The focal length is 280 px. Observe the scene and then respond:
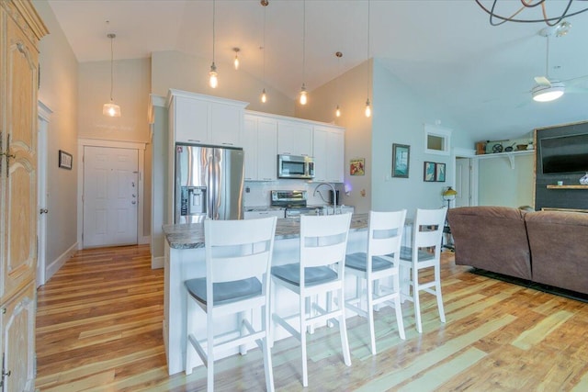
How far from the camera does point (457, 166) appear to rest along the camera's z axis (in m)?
7.86

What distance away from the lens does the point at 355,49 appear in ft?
14.7

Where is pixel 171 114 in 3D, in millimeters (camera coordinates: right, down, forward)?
(-1741, -1161, 3979)

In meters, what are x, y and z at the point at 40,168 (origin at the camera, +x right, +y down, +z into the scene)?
(-3.07, -0.33, 3.40)

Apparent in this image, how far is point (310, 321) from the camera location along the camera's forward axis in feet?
6.05

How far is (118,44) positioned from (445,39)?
5056 mm

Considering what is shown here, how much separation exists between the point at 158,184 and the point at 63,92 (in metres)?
1.88

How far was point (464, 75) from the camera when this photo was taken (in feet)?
15.5

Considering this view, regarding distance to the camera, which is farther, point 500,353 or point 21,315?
point 500,353

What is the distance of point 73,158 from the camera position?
481 centimetres

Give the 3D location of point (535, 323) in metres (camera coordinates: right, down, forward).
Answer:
(2.14, 1.13, 2.49)

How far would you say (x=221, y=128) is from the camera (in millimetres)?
4113

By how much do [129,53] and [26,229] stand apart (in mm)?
4803

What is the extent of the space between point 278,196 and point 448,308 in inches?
124

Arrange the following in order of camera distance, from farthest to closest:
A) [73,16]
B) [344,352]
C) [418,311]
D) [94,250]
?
1. [94,250]
2. [73,16]
3. [418,311]
4. [344,352]

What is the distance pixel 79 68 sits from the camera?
499 cm

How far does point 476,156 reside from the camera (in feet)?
23.0

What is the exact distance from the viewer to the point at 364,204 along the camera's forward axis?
16.0 ft

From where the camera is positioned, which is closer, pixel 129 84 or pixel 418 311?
pixel 418 311

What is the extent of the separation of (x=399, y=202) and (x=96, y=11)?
5.35 meters

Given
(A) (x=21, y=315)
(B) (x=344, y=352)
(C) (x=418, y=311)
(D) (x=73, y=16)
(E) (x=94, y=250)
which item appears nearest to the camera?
(A) (x=21, y=315)

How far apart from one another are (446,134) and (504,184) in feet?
8.42

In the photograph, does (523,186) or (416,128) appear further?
(523,186)
